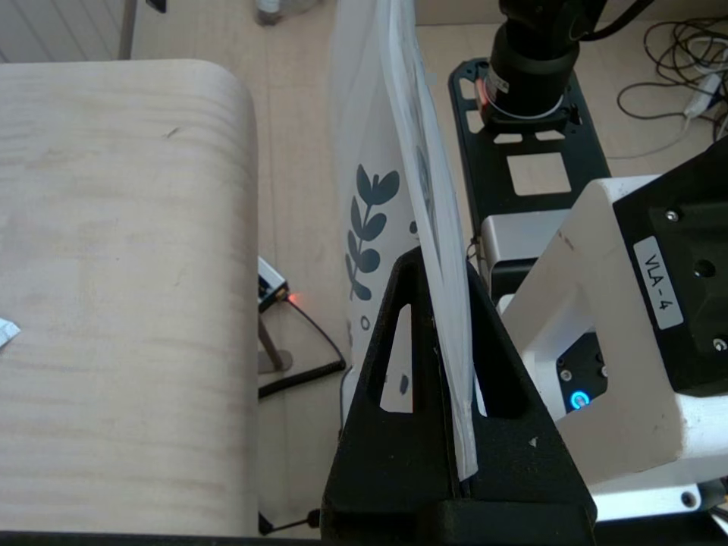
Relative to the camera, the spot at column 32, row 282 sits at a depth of 288 millimetres.
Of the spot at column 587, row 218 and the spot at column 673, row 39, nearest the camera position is the spot at column 587, row 218.
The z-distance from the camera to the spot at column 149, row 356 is 269 millimetres.
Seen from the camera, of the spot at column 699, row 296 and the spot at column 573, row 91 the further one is the spot at column 573, row 91.
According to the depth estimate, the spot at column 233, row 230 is 323 millimetres from the camera.
